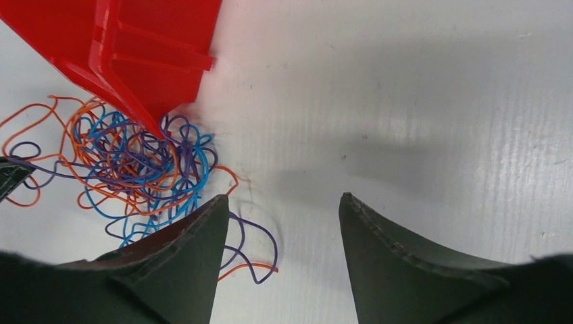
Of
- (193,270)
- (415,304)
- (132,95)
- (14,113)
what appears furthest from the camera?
(14,113)

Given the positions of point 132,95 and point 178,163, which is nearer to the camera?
point 132,95

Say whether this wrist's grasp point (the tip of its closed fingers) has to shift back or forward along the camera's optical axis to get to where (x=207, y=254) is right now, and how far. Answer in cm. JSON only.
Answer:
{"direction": "back", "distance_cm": 4.4}

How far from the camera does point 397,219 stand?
0.517ft

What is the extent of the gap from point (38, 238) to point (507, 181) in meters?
0.47

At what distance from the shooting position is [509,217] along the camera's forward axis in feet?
0.44

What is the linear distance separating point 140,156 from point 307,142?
134mm

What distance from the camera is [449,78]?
139 millimetres

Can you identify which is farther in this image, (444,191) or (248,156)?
(248,156)

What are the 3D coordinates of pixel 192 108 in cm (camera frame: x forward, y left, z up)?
(21.7, 6.8, 3.9)

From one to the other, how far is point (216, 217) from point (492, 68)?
0.14 meters

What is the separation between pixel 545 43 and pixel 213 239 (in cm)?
16.0

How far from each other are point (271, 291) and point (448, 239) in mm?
119

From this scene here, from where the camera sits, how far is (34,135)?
0.33 m

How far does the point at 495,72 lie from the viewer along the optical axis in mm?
130

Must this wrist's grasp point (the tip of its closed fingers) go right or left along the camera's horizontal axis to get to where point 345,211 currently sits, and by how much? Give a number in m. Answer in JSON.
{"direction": "right", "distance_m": 0.029}

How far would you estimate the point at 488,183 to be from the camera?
13.6 cm

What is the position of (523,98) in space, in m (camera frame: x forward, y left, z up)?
(0.127, -0.106, 0.027)

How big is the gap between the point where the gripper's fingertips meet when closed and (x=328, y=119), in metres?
0.05

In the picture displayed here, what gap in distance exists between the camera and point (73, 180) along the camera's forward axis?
30.3cm

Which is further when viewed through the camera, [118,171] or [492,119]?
[118,171]

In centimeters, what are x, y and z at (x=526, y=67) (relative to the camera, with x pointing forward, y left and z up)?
(12.5, -10.6, 4.0)

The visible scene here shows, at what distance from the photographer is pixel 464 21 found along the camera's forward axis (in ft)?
0.44

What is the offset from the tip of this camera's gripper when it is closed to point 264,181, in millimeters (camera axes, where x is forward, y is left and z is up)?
(46, 12, 4)

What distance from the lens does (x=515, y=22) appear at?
125 millimetres

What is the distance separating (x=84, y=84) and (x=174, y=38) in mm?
90

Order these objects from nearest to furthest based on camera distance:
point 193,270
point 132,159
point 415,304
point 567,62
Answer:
point 415,304 → point 193,270 → point 567,62 → point 132,159
